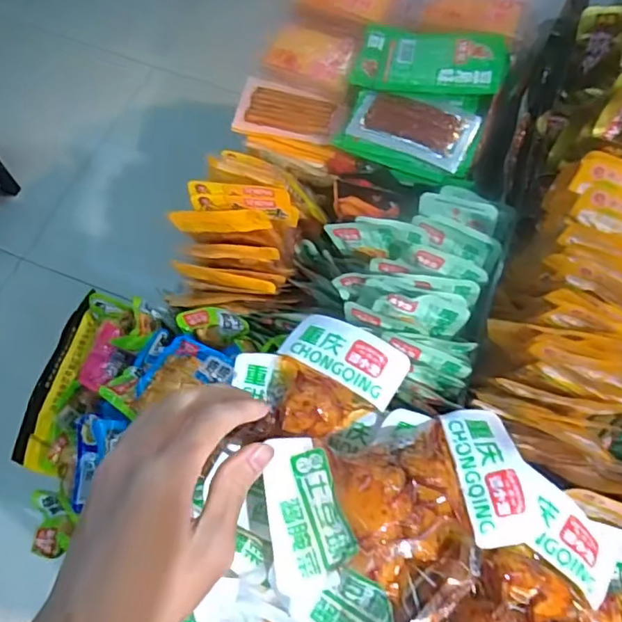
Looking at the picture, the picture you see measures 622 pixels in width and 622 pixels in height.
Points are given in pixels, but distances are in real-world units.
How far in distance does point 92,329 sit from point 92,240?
4.228 feet

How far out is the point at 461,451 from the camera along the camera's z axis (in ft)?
1.138

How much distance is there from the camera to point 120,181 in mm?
1731

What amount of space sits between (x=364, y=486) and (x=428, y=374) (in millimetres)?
103

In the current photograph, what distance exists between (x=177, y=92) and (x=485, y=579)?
6.012 ft

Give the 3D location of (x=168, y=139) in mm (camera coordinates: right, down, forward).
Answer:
(-483, -583, 1843)

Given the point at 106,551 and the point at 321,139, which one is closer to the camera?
the point at 106,551

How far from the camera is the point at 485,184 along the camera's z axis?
1.770 ft

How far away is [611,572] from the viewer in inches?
12.96

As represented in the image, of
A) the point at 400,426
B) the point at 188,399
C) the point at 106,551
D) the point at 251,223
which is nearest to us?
the point at 106,551

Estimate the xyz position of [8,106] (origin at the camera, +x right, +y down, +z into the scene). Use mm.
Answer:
(-925, -625, 1659)

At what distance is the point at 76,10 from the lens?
2.039 m

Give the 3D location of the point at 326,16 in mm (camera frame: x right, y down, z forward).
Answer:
(17, -311, 572)

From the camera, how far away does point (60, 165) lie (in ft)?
5.461

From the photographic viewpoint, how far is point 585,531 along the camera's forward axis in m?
0.331

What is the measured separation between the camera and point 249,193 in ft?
1.567

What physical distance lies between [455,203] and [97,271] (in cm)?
144.2

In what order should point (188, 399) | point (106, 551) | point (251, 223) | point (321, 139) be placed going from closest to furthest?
point (106, 551) → point (188, 399) → point (251, 223) → point (321, 139)

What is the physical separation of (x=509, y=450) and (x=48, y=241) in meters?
1.568

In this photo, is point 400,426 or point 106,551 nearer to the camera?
point 106,551

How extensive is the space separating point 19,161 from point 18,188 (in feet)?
0.481

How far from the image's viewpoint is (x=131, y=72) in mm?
1698

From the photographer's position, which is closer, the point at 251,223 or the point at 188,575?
the point at 188,575
